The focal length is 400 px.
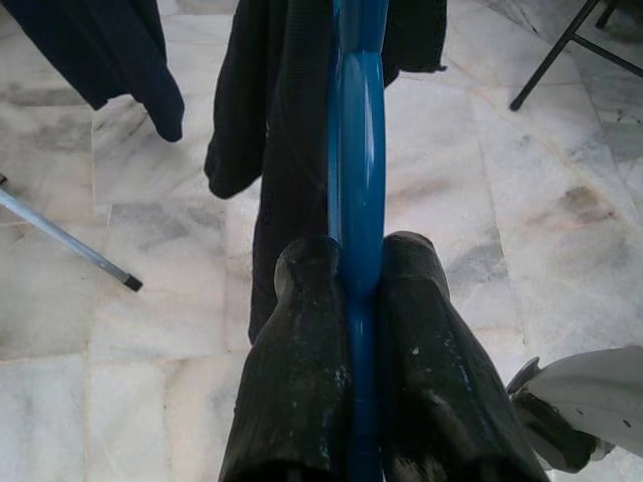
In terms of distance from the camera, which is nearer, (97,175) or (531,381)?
(531,381)

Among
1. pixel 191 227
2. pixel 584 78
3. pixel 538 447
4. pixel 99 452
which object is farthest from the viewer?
pixel 584 78

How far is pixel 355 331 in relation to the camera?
0.075 meters

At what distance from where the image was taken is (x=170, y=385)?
742 mm

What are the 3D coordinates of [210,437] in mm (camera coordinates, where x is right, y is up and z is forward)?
(-195, -344, 713)

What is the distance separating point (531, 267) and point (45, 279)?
101.4cm

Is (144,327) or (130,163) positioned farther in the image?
(130,163)

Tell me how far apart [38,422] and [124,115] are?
2.289ft

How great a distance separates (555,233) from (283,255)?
95.6cm

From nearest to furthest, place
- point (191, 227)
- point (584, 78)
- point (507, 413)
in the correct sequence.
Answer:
point (507, 413)
point (191, 227)
point (584, 78)

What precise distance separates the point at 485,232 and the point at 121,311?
2.564ft

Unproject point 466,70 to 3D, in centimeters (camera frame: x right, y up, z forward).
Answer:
(38.9, 46.1, 105.9)

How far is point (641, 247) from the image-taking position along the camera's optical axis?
874 mm

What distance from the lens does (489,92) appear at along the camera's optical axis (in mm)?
1032

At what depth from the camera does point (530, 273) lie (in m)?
0.844

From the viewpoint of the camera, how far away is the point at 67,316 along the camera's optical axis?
2.594 ft

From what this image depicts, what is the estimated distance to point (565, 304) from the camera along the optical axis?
0.818 meters

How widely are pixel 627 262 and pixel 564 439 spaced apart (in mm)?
705

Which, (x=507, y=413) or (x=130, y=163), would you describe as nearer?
(x=507, y=413)

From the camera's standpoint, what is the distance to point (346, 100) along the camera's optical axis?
0.262ft

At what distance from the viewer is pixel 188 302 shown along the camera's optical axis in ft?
2.643

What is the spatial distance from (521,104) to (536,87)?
0.247 ft

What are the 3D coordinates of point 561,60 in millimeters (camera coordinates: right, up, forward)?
(651, 497, 1074)
